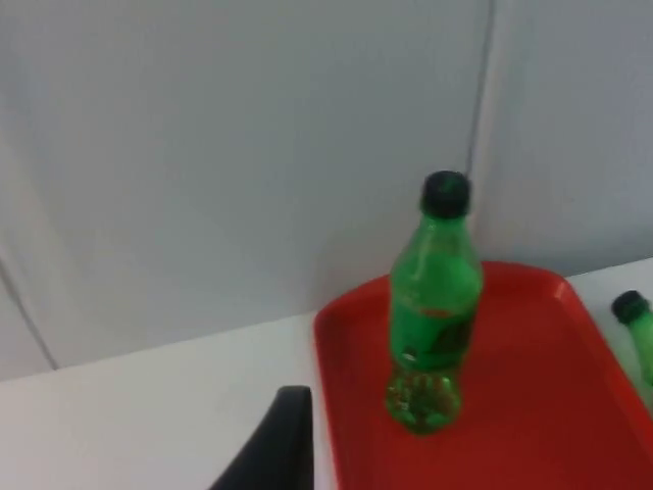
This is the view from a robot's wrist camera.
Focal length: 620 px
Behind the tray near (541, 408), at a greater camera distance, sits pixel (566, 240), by eleven centimetres.
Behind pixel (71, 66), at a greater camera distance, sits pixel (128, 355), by twenty centimetres.
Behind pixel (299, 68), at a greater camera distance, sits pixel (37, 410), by twelve centimetres.
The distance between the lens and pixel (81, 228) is forty-nine centimetres.
